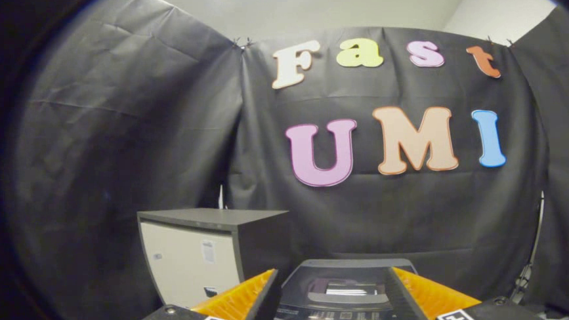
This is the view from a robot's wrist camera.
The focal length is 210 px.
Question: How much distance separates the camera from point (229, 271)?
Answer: Depth: 38.3 cm.

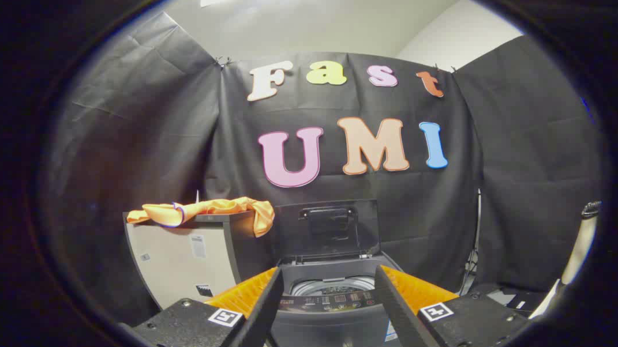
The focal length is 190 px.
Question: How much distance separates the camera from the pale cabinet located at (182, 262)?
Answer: Depth: 30.9 cm.

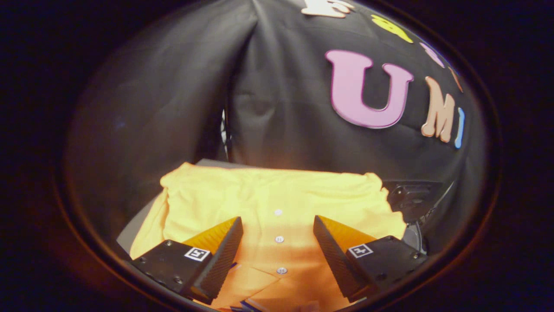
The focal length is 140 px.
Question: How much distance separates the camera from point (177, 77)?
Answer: Depth: 20.1 cm.

